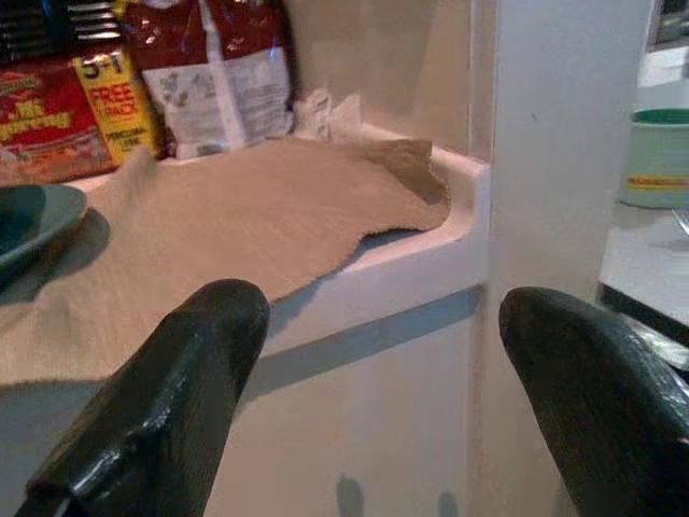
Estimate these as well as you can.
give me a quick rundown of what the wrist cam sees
Two dark gripper fingers point at a white shelf with a tan cloth draped over its edge. Food packets sit at the back left, next to part of a dark green dish. On the right, past a white upright panel, there's a pale green container on another surface.

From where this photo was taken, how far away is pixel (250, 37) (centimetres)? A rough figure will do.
47

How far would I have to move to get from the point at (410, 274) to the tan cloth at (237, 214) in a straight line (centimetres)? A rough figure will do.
14

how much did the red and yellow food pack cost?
Can't tell what it cost from the photo.

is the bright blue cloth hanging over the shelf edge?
The cloth there is tan, not blue.

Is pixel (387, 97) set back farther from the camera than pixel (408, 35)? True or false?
true

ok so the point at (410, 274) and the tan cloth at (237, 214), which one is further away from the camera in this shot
tan cloth

